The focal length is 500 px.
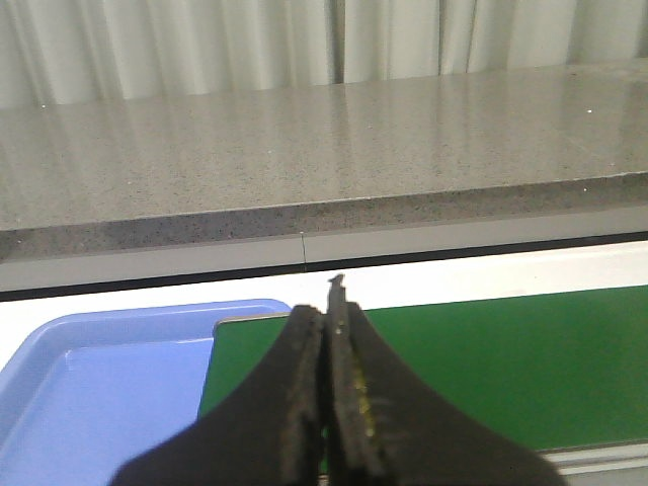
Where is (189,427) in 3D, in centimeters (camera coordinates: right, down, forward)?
(-1.9, 2.8, 6.9)

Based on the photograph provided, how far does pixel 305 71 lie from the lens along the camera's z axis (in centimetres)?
112.8

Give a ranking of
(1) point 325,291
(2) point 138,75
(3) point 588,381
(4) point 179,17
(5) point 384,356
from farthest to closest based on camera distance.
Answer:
(2) point 138,75
(4) point 179,17
(1) point 325,291
(3) point 588,381
(5) point 384,356

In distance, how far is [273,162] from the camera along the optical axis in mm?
697

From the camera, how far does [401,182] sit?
1.976ft

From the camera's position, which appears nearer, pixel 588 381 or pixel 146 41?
pixel 588 381

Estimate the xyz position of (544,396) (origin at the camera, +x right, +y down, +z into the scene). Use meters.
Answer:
(0.146, 0.117, 0.334)

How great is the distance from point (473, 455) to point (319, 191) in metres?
0.539

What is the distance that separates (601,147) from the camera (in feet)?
2.141

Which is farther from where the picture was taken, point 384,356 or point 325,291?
point 325,291

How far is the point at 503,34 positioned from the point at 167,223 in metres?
0.924

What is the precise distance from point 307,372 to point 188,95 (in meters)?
1.127

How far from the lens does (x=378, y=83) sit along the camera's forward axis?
3.665 feet

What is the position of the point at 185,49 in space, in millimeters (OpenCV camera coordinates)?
(-299, -369, 1075)

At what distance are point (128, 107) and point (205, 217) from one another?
0.604 metres

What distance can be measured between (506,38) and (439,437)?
1237 millimetres

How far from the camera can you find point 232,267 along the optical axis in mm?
596

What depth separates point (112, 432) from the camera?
41.0cm

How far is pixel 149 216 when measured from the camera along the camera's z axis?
1.839ft

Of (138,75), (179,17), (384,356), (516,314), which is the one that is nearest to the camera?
(384,356)

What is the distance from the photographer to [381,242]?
1.968 feet

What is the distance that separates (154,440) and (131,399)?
0.056 m

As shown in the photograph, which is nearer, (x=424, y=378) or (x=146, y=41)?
(x=424, y=378)
